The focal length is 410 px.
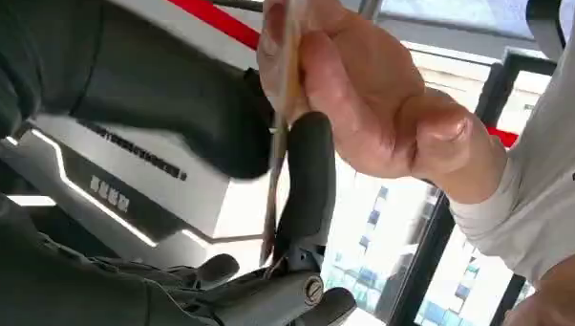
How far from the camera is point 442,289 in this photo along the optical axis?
3.070 meters

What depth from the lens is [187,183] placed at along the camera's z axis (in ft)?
10.580

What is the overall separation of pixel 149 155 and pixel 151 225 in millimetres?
589

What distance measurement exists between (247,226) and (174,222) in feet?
1.943

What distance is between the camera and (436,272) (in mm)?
3132

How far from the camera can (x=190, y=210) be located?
3187 millimetres

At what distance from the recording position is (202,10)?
1.008 m

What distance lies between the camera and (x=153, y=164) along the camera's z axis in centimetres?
345.6

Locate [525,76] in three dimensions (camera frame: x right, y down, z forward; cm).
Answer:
(182.1, -65.4, 321.2)

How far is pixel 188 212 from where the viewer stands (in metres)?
3.202

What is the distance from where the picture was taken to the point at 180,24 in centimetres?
337.8

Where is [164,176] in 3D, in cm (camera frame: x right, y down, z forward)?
(-100.5, 11.2, 337.0)

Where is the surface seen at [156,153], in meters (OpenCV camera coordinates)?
(-1.096, -0.077, 3.446)

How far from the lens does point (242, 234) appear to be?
335.8 centimetres
